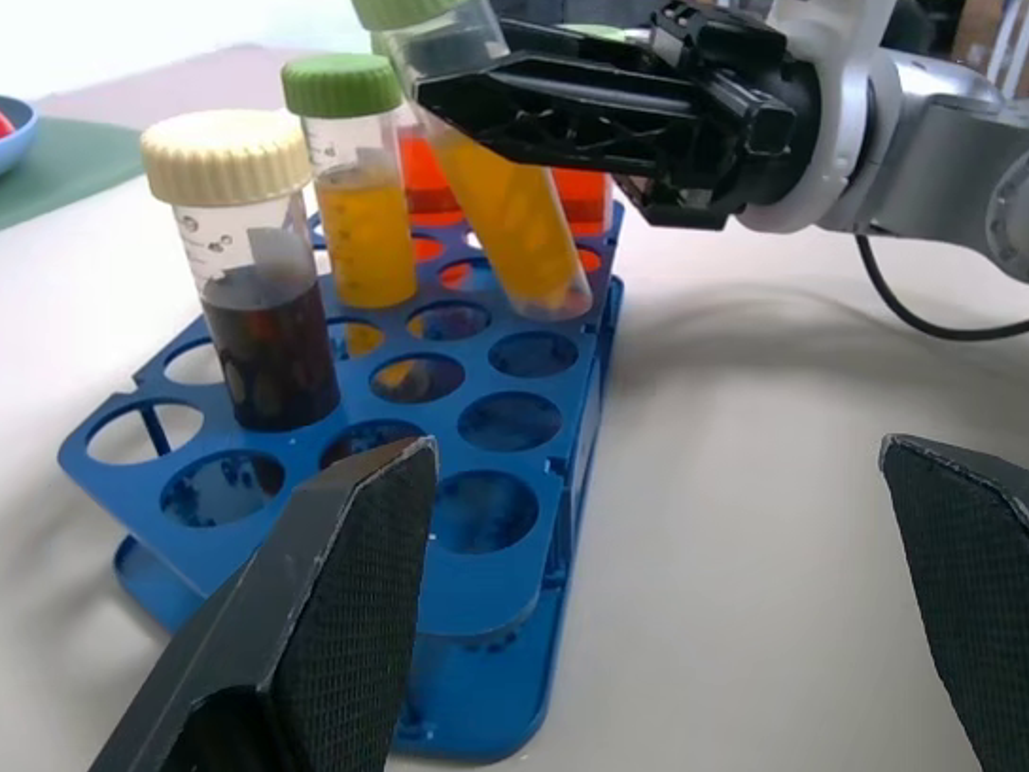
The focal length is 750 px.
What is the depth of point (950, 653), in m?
0.085
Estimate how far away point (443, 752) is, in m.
0.176
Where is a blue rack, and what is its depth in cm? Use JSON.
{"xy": [504, 386], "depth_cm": 22.6}
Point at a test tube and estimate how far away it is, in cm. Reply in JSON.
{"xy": [229, 169], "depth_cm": 16.8}
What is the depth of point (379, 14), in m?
0.195
